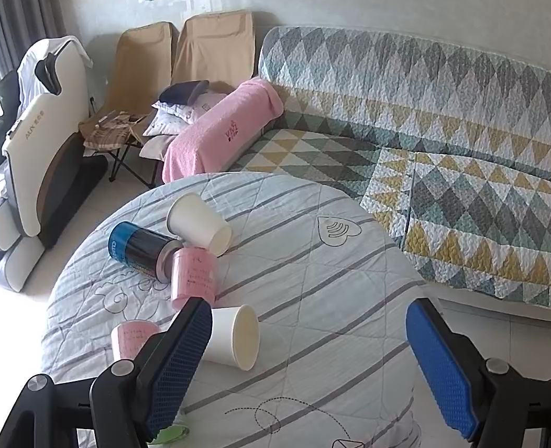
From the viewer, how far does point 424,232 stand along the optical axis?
874 mm

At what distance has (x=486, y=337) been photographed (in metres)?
0.95

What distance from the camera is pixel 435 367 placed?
0.08 m

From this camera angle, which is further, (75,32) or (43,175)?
(75,32)

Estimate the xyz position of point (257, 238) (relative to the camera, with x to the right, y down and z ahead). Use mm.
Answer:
(-26, 21, 484)

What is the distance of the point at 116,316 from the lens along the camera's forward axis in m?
0.41

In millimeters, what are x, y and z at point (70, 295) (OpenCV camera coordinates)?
(-333, 115, 438)

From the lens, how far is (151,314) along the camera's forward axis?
406 millimetres

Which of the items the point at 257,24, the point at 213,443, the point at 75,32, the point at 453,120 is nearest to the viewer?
the point at 213,443

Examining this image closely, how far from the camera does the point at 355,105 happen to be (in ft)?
4.09

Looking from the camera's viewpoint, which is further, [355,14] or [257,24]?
[257,24]

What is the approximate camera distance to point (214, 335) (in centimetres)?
30.8

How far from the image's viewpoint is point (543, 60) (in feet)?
2.94

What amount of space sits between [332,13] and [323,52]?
234 mm

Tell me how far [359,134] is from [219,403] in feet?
3.99

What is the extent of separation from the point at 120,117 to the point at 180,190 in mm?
1554

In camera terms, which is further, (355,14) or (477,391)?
(355,14)

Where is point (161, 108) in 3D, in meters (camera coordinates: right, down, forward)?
(-0.569, -0.558, 1.441)

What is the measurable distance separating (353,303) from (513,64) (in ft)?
4.11

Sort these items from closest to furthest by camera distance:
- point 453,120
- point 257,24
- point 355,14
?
point 453,120 < point 355,14 < point 257,24

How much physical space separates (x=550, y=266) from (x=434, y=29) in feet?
3.45

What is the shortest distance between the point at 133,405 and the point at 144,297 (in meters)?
0.40

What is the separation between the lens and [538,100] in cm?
89.0
